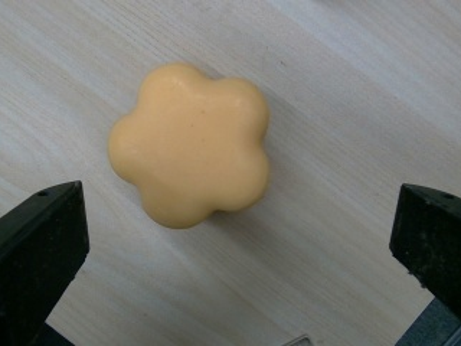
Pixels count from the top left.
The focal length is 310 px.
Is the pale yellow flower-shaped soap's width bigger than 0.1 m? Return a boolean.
False
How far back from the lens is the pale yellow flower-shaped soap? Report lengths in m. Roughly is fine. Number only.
0.11
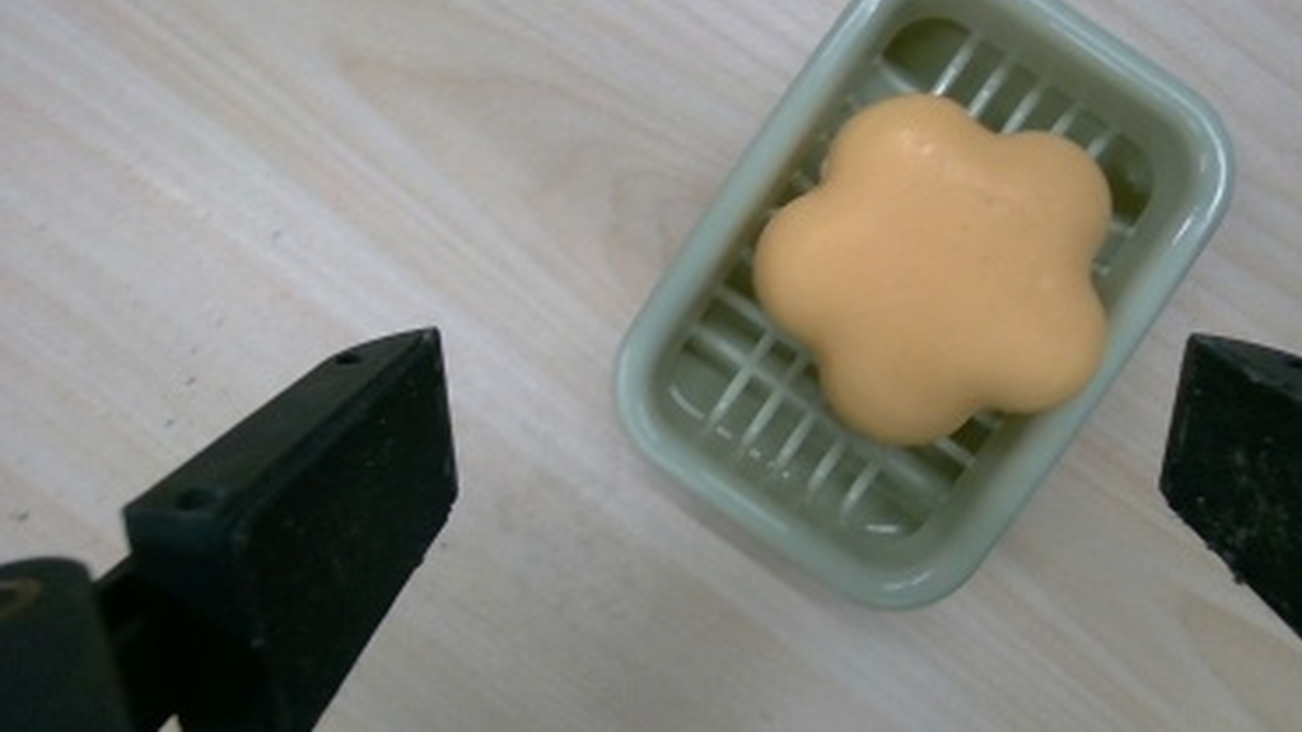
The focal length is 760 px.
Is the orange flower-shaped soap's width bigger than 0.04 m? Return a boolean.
True
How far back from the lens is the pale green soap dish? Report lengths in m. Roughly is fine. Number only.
0.17
